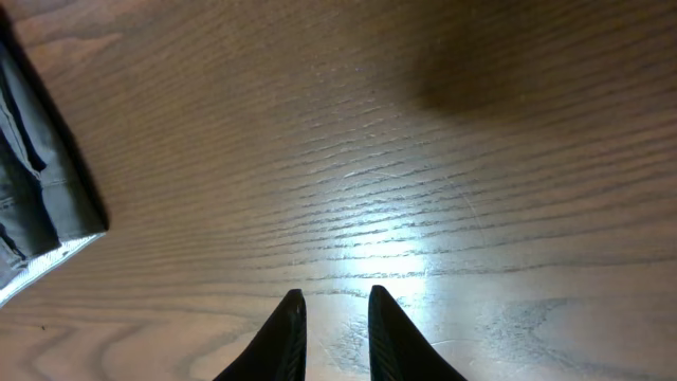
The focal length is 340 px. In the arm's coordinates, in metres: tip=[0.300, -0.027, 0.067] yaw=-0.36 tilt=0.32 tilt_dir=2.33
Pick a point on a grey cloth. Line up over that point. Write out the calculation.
Grey cloth: at (48, 212)
Going straight down, the gripper lands at: (383, 213)
Gap right in the picture ≈ -0.228 m
Gap up in the picture ≈ -0.023 m
Picture right, in the arm's axes = (cos(yaw), sin(yaw)) = (cos(-0.36), sin(-0.36)) = (0.936, -0.352)
Picture up, in the arm's axes = (-sin(yaw), cos(yaw)) = (0.352, 0.936)
Move = gap right · picture right + gap up · picture up = -0.228 · (0.936, -0.352) + (-0.023) · (0.352, 0.936) = (-0.222, 0.059) m
Goal = tip + move = (0.300, -0.027) + (-0.222, 0.059) = (0.078, 0.032) m
Length of the move = √((-0.222)² + 0.059²) = 0.230 m
Already lined up (within 0.02 m)? 0.230 ≥ 0.02, so no
